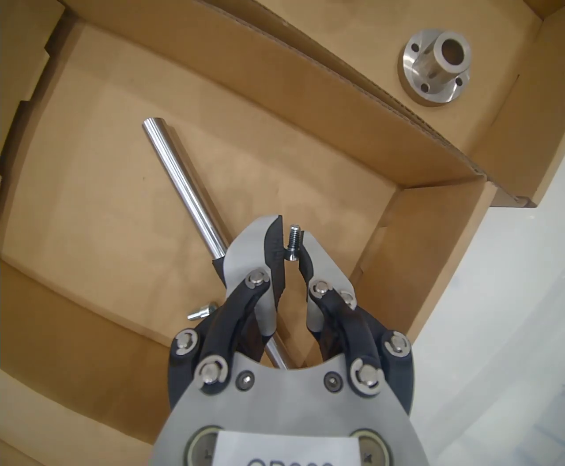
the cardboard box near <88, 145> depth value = 14 cm
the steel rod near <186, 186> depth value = 15 cm
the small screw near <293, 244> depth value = 13 cm
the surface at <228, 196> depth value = 16 cm
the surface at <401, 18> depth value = 16 cm
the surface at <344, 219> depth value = 17 cm
